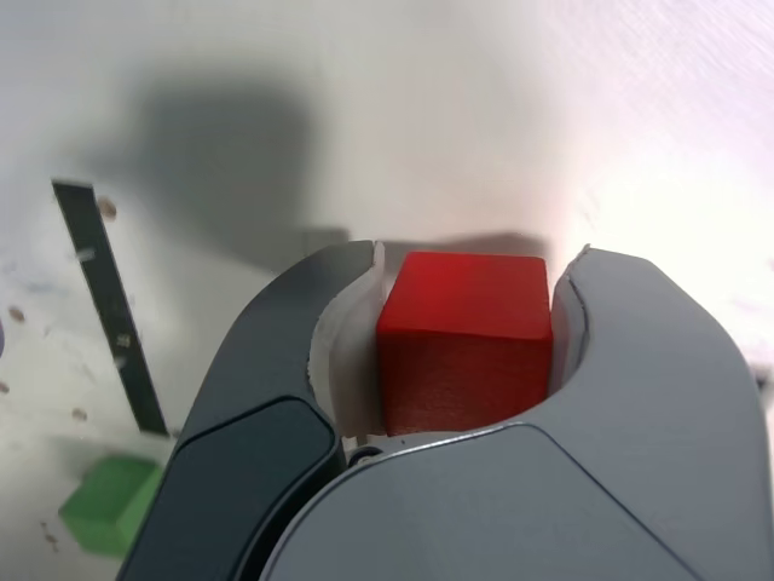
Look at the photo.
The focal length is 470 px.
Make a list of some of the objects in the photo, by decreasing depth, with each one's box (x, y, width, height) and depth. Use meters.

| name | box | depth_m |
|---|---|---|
| green cube | [59, 456, 104, 101] | 0.257 |
| black tape strip | [53, 182, 115, 253] | 0.198 |

